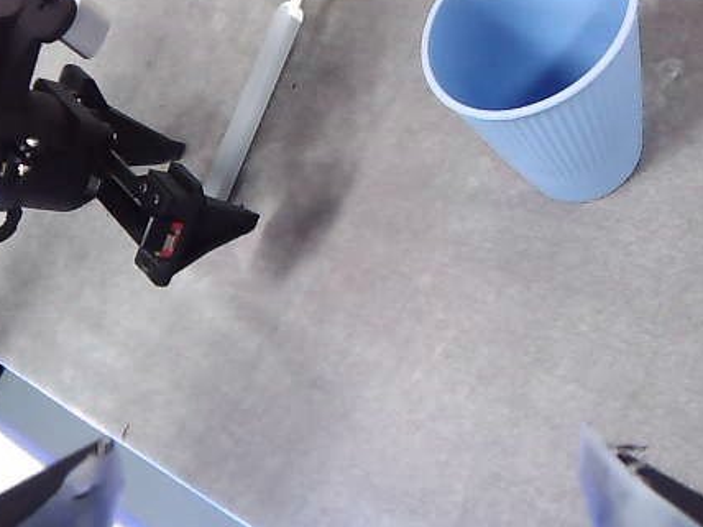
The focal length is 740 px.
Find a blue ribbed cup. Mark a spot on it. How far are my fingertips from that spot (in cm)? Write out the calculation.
Where the fingertips would meet: pixel (355, 457), depth ≈ 13.4 cm
Blue ribbed cup: pixel (531, 33), depth ≈ 33.2 cm
Ahead = object depth − fingertip depth = 33.2 − 13.4 = 19.8 cm
Right of the fingertips ≈ 7.8 cm
Down from the fingertips ≈ -15.2 cm
Total distance = √(ahead² + right² + down²) = √(19.8² + 7.8² + (-15.2)²) = 26.2 cm
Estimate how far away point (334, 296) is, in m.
0.416
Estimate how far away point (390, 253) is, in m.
0.407
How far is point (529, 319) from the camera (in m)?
0.359
